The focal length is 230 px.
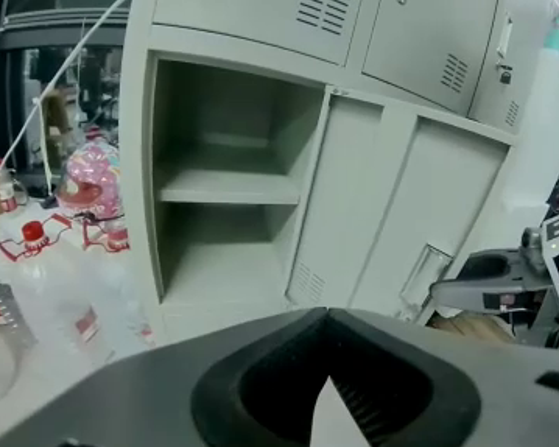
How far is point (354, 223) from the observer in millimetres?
328

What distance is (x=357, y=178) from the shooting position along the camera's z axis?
30.8 cm

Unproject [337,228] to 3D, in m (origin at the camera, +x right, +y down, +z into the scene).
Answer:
(0.088, 0.008, 0.356)

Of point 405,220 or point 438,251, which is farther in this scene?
point 405,220

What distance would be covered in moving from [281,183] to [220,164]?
154 mm

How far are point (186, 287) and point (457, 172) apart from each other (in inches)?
20.20

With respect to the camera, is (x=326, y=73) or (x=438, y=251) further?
(x=326, y=73)

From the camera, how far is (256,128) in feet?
2.246

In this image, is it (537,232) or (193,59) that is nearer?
(537,232)

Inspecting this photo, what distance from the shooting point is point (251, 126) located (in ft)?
2.228

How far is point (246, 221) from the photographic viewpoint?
73.6 cm

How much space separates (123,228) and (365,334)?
708 millimetres

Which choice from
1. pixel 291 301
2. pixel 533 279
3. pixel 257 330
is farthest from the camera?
pixel 291 301

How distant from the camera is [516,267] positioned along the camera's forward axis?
172 millimetres

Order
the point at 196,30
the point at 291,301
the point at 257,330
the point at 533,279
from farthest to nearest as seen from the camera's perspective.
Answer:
the point at 291,301
the point at 196,30
the point at 533,279
the point at 257,330

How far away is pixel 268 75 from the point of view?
0.943ft

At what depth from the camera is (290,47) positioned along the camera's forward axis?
0.841 ft

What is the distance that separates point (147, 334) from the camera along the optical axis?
0.647 metres

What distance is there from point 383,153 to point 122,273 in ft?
2.104

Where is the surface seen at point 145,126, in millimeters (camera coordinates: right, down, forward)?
(-181, -121, 284)

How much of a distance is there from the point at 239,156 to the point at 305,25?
39.5cm

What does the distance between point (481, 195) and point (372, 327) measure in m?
0.219

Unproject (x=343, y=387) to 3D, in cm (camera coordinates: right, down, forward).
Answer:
(2.5, 7.4, 9.3)
